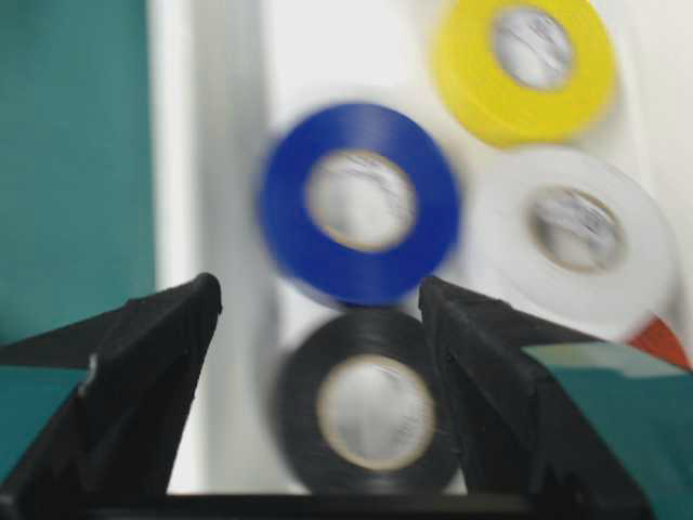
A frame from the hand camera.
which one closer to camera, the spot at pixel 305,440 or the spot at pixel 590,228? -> the spot at pixel 305,440
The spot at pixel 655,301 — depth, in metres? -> 0.248 meters
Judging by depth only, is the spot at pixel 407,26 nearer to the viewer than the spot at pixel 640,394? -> no
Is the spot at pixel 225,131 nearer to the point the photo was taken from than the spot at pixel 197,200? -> no
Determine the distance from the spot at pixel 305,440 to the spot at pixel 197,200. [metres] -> 0.084 meters
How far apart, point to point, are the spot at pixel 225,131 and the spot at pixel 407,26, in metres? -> 0.093 meters
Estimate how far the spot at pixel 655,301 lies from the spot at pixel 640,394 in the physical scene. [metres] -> 0.184 meters
